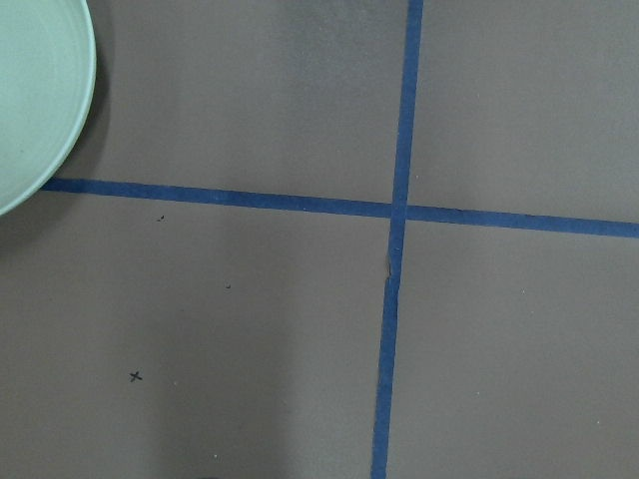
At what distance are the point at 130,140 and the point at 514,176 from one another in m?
0.262

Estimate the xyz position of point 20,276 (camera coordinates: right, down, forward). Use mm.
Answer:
(-202, 26, 309)

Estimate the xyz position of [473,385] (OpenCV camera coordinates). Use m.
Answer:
(0.102, 0.099, 0.309)

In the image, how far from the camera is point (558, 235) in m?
0.313

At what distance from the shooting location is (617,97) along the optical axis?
0.317m

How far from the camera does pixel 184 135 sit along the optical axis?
314mm

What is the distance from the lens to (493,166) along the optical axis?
0.314 meters

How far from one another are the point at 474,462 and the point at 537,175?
0.198 m

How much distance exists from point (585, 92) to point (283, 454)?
320mm

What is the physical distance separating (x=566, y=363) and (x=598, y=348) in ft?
0.079

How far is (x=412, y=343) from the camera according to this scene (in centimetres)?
30.9

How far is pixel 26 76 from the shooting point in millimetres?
308

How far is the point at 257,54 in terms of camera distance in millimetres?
317

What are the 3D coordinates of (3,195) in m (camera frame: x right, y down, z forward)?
(-0.204, -0.028, 0.295)

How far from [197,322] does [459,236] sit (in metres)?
0.186

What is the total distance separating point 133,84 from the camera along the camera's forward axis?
0.315 metres

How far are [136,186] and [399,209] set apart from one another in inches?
7.05

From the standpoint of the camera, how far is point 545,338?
0.310 metres
